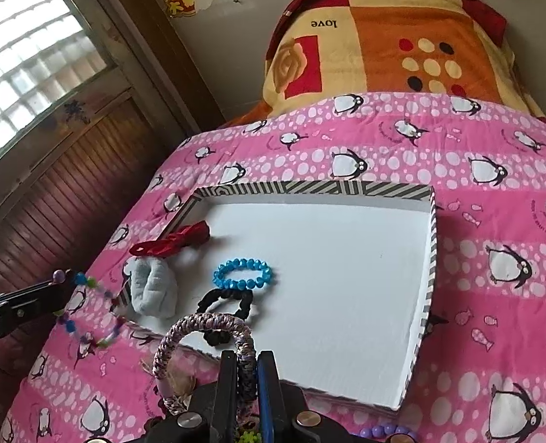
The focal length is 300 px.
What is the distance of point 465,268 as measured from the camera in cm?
24.8

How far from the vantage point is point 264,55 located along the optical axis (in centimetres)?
74.9

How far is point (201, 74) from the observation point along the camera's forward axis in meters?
0.854

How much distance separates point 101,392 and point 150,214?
0.318 meters

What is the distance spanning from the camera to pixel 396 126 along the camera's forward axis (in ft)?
1.361

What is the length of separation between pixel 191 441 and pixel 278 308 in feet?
0.748

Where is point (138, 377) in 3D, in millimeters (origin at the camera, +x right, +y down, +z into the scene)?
(-146, 166, 272)

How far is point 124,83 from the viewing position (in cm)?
66.7

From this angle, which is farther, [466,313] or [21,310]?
[466,313]

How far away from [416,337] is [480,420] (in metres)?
0.088

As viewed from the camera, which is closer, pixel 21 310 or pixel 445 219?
pixel 21 310

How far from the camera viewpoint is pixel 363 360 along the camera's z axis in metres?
0.219

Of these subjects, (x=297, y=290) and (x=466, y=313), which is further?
(x=297, y=290)

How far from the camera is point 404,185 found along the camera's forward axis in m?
0.304

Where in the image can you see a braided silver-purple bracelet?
[205,328]

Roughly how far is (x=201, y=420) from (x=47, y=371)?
435mm

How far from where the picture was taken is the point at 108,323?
352mm

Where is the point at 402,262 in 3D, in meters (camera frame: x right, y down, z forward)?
(0.128, 0.035, 0.276)
